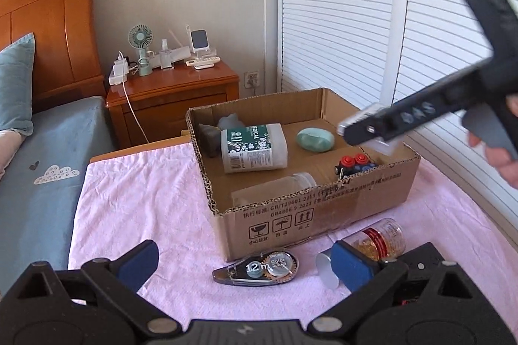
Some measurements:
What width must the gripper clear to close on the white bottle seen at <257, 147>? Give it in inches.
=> 3.3 in
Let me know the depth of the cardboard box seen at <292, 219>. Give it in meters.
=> 0.272 m
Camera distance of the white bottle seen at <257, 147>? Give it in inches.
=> 13.8 in
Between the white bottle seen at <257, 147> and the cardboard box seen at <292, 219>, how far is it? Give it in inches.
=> 4.5 in
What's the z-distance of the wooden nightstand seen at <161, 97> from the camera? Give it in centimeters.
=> 89.7 cm
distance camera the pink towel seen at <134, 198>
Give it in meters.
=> 0.374 m
